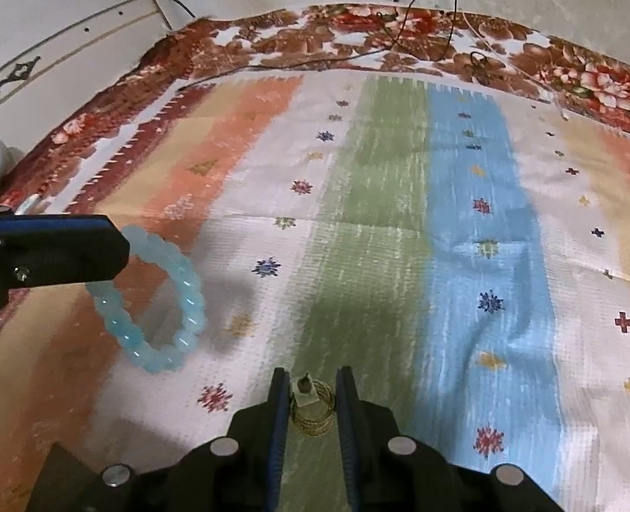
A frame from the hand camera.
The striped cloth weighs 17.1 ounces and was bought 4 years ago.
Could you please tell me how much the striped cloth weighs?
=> The striped cloth weighs 17.1 ounces.
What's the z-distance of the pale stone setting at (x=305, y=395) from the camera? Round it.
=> about 11cm
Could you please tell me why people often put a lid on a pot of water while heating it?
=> A lid keeps the heat in, so the water boils sooner.
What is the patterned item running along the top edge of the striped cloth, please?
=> It is a fabric with a red, brown and white floral print.
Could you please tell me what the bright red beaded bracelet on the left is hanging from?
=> The beaded bracelet is actually light blue, and it is hanging from a dark arm-like piece.
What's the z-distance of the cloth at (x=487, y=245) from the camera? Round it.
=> about 29cm
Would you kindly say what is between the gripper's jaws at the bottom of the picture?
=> A small gold-coloured ring-like piece with a pale top is between the jaws.
